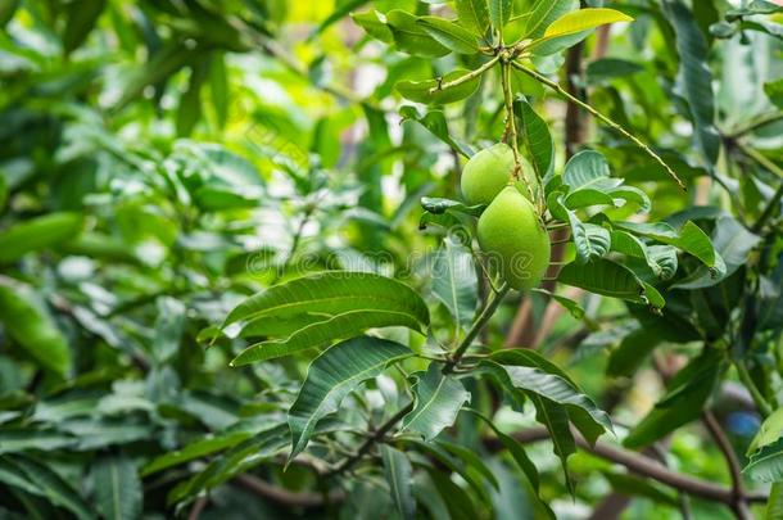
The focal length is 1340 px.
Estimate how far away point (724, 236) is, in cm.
141.7
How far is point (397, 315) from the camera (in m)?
1.306
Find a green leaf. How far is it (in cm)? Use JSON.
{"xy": [331, 297], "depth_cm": 128.9}
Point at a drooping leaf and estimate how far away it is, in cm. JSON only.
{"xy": [326, 334], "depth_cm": 126.7}
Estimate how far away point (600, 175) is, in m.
1.206
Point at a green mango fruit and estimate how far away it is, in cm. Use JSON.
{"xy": [515, 239], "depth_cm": 111.3}
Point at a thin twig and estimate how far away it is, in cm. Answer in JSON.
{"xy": [600, 117], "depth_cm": 116.2}
